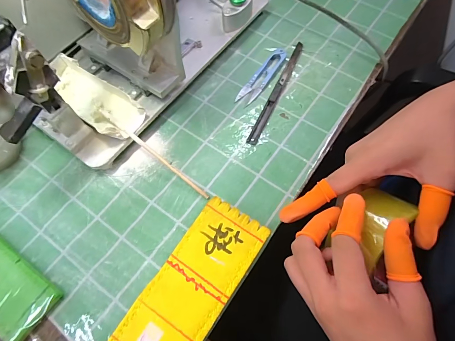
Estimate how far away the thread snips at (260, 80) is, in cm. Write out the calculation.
Endpoints: (283, 49), (238, 102)
True size ≈ 9.2 cm
Size in the image = √((283 − 238)² + (102 − 49)²) = 70 px
Focal length ≈ 290 px
Distance = focal length × true size ÷ size in the image = 290 × 9.2 ÷ 70 = 38.1 cm
